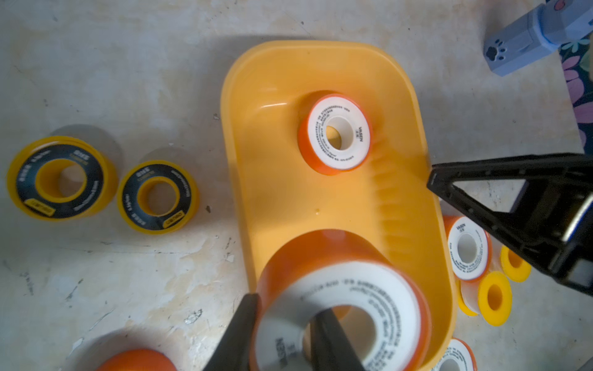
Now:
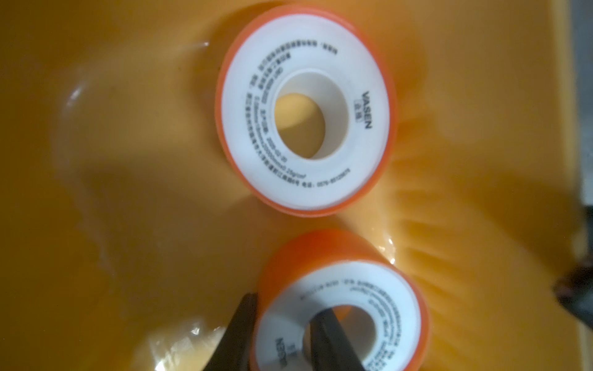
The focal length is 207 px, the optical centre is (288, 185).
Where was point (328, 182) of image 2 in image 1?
[344, 159]
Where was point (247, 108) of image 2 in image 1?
[316, 127]
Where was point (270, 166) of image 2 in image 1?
[322, 149]
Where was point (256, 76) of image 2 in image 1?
[320, 116]
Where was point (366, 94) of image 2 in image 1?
[360, 127]
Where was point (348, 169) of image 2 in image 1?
[353, 156]
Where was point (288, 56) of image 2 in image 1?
[331, 110]
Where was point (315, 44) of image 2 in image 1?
[341, 107]
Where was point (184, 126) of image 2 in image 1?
[284, 133]
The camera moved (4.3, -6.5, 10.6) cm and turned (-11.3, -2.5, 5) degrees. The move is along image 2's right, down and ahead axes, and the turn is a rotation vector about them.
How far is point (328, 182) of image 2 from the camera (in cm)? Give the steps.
In image 1: (344, 159)
Lens distortion: small
Corrected for the turn = (344, 159) rotated by (11.3, 2.5, -5) degrees = (352, 110)
Parallax in y = 110 - 182 = -72 px
Pixels from centre = 110 - 185 = -75 px
Depth = (focal length * move down - pixels from centre * move ahead) / parallax = (207 * (-6.5) - (-75) * 10.6) / (-72) = (-1345.5 - (-795)) / (-72) = -550.5 / (-72) = 7.6 cm
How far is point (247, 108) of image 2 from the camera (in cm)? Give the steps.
In image 1: (316, 127)
Lens distortion: small
Corrected for the turn = (316, 127) rotated by (11.3, 2.5, -5) degrees = (320, 76)
Parallax in x = 320 - 247 = 73 px
Pixels from centre = 320 - 288 = 32 px
Depth = (focal length * move right - pixels from centre * move ahead) / parallax = (207 * 4.3 - 32 * 10.6) / 73 = (890.1 - 339.2) / 73 = 550.9 / 73 = 7.5 cm
